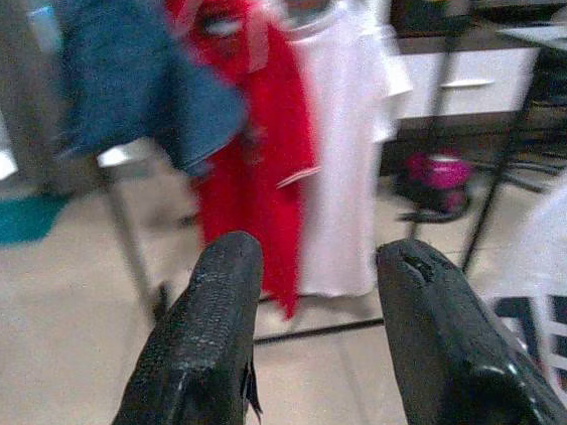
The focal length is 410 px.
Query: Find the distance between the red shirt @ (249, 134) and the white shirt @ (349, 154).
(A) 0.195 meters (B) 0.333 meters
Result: A
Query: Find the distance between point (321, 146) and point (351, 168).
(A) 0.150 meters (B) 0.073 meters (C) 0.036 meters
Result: B
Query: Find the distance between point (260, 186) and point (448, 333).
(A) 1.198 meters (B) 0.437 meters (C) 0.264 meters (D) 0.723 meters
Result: D
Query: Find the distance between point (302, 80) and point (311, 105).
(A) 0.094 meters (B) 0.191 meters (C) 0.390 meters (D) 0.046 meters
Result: D
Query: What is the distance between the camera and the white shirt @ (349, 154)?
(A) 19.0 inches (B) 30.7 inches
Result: B
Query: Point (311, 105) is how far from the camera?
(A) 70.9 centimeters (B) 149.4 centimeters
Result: A
